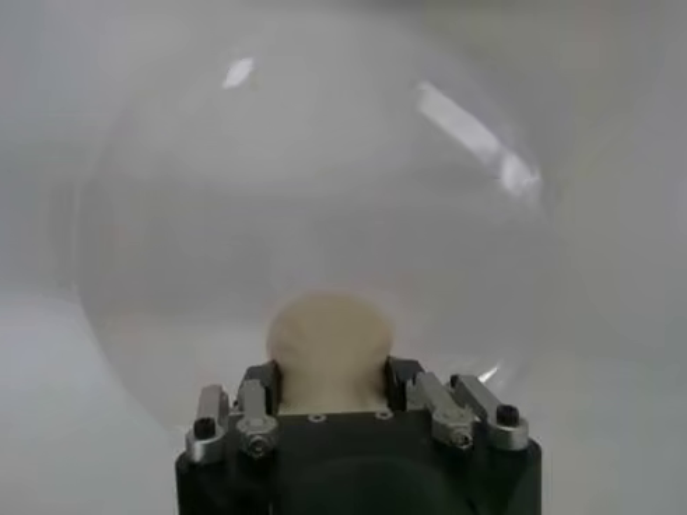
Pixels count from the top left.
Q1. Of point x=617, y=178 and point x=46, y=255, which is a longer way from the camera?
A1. point x=617, y=178

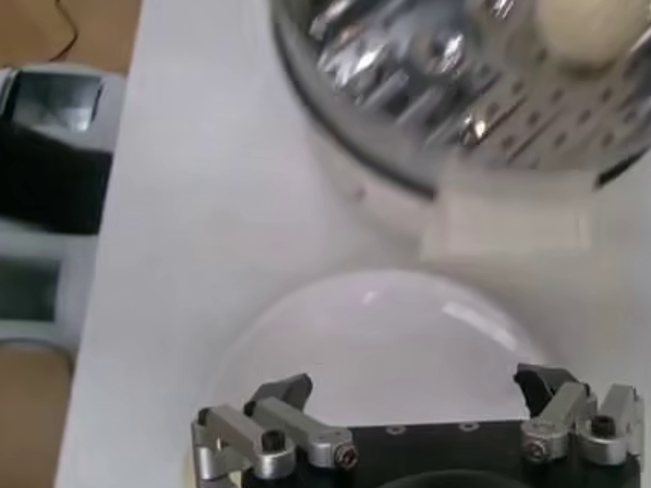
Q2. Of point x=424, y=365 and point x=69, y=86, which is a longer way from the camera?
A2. point x=69, y=86

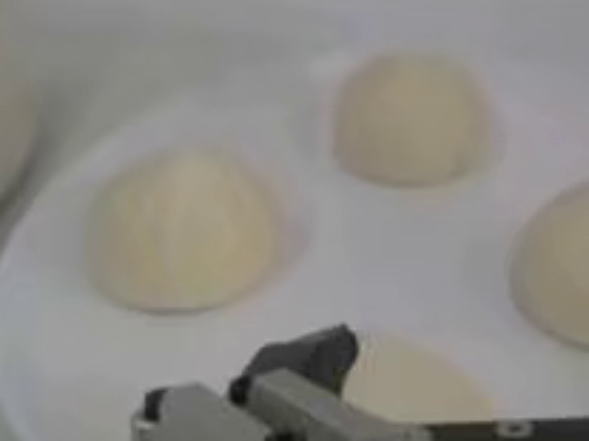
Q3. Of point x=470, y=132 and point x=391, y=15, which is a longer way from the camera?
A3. point x=391, y=15

